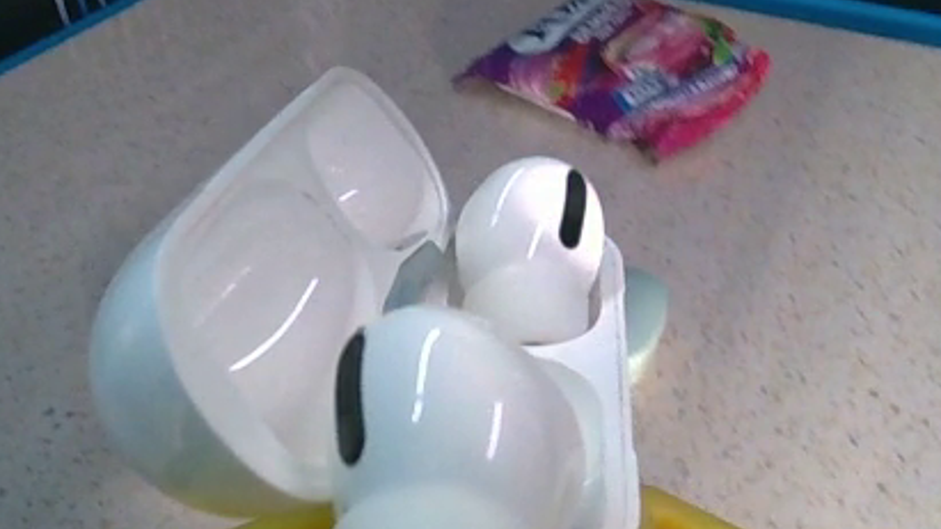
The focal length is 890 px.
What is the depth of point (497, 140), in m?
0.514
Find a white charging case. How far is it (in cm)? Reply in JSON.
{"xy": [259, 324], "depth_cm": 6.0}
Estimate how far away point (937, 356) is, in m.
0.376
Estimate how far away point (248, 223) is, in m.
0.066
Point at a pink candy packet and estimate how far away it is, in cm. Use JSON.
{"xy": [626, 72], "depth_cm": 50.6}
